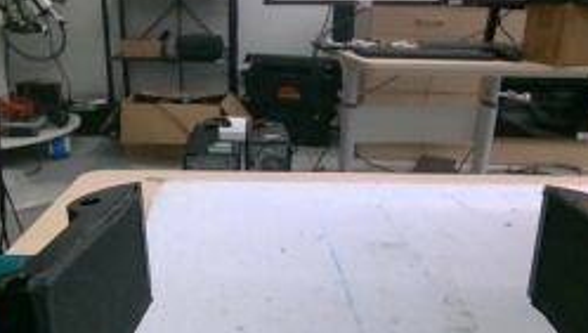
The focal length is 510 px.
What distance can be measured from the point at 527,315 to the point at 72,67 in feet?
11.305

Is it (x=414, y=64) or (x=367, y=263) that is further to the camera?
(x=414, y=64)

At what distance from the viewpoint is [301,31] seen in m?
3.204

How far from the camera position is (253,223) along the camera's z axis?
1.290 ft

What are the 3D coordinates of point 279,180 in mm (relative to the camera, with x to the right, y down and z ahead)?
(-14, 14, 502)

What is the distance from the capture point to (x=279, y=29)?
126.20 inches

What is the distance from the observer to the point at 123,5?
3.269 meters

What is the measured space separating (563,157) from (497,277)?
117.18 inches

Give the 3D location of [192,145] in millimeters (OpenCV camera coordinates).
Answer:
(-329, -68, 1665)

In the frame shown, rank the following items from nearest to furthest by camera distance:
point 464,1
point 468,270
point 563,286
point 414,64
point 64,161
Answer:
point 563,286
point 468,270
point 414,64
point 464,1
point 64,161

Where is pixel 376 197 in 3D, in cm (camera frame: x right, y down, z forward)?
(7.3, 2.8, 45.6)

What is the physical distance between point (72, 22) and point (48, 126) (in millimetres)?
820

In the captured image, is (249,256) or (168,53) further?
(168,53)

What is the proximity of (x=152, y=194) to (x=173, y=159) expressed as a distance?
7.379 feet

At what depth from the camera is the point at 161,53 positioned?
3.072 m

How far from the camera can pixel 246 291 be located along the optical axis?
11.77 inches

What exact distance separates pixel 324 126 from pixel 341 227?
101.75 inches

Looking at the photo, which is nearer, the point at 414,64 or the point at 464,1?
the point at 414,64

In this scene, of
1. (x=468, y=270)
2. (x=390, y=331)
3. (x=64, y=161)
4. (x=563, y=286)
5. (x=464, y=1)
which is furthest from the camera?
(x=64, y=161)

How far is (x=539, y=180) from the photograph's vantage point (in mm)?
525

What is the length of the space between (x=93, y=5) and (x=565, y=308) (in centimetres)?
349.8

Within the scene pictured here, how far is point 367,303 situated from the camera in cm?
29.2

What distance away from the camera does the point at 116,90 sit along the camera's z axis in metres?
3.281
